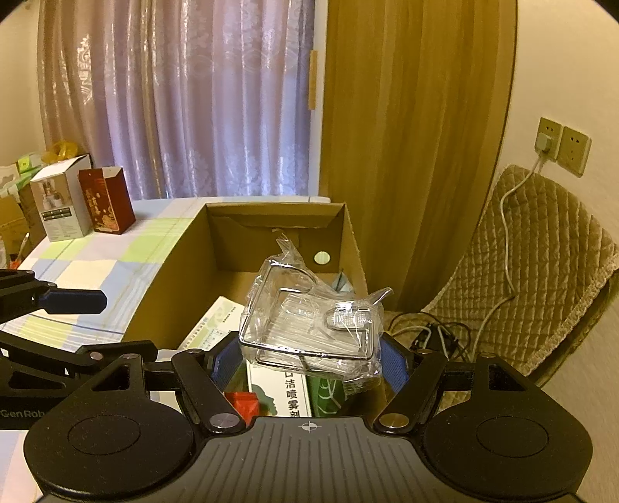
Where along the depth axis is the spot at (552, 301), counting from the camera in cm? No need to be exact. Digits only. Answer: 39
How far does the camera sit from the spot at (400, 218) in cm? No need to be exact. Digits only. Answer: 76
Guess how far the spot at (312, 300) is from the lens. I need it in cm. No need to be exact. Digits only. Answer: 14
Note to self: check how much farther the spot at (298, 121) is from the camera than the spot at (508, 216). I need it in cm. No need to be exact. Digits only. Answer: 77
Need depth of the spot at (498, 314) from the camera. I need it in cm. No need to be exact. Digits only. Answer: 55
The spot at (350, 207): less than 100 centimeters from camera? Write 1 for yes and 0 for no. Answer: 1
